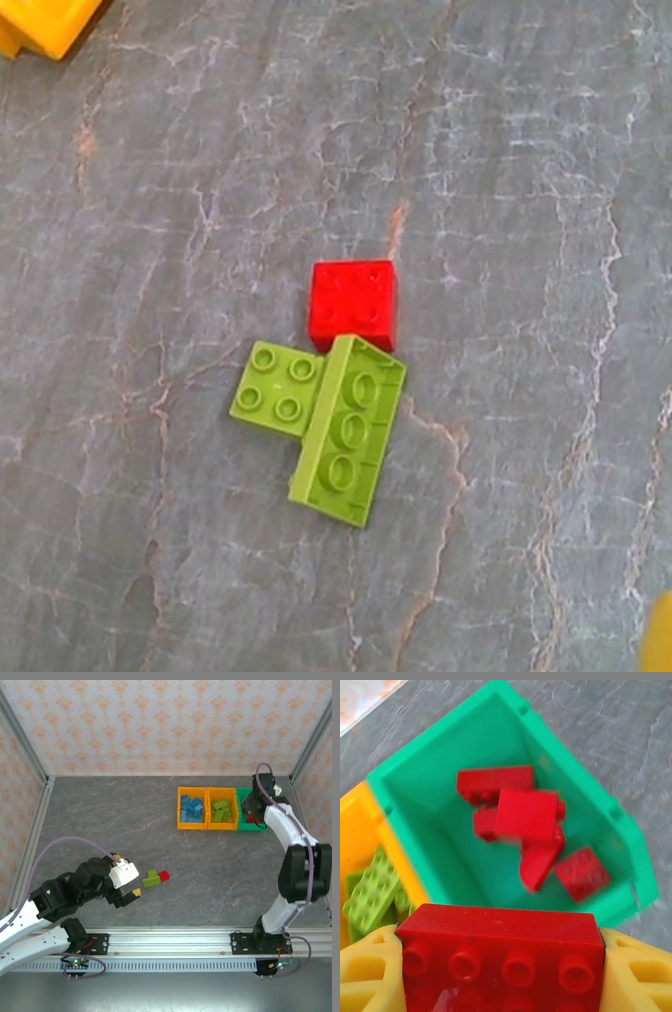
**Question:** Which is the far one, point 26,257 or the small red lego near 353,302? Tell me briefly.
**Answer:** Looks like point 26,257.

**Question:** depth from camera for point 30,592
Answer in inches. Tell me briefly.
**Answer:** 12in from the camera.

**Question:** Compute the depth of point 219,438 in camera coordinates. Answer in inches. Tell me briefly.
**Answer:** 12in, roughly.

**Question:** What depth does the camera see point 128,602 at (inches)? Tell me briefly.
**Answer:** Looks like 12in.

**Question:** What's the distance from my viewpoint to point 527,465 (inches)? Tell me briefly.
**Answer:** It's roughly 11in from the lens.

